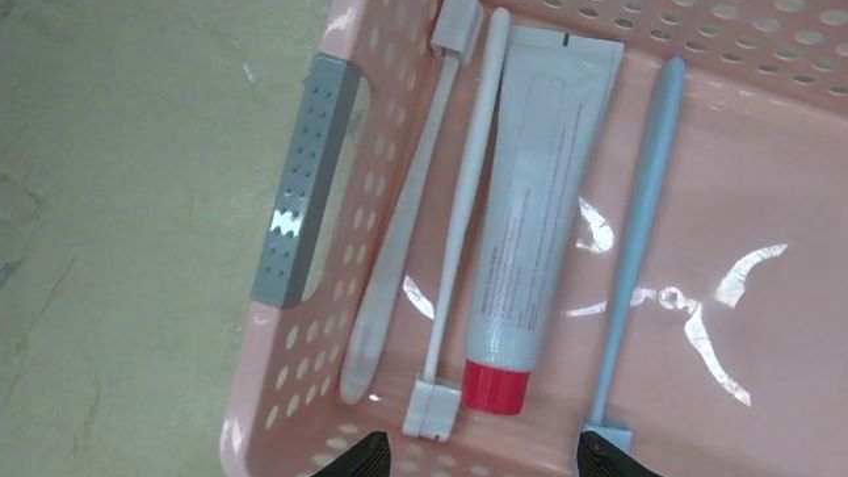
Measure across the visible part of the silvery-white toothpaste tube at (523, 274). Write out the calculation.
Actual size ≈ 16.0 cm
Opposite edges: (499, 412), (567, 35)
Apparent size = sqrt((567 - 499)^2 + (412 - 35)^2) = 383 px
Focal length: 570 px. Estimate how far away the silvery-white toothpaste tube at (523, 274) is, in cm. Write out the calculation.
Depth = focal length * actual size / apparent size = 570 * 16.0 / 383 = 23.8 cm
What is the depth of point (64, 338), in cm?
27.1
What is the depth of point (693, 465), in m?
0.263
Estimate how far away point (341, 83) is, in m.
0.171
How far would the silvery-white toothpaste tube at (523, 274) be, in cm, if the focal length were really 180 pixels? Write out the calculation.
Depth = focal length * actual size / apparent size = 180 * 16.0 / 383 = 7.5 cm
